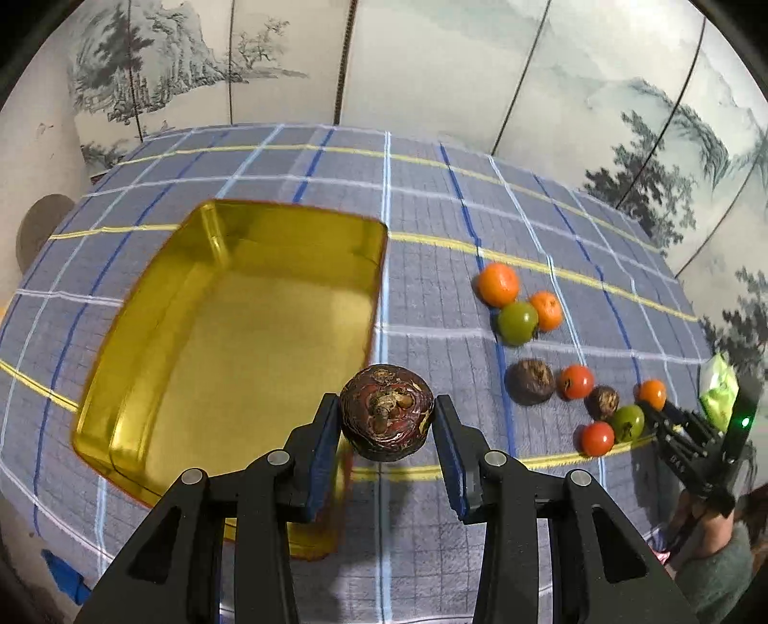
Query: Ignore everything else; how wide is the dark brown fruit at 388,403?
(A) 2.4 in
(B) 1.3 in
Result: (B)
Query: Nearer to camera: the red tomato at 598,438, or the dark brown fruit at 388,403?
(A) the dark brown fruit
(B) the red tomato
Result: (A)
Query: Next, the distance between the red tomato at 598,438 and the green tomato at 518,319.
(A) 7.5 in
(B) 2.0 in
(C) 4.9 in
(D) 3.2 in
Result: (C)
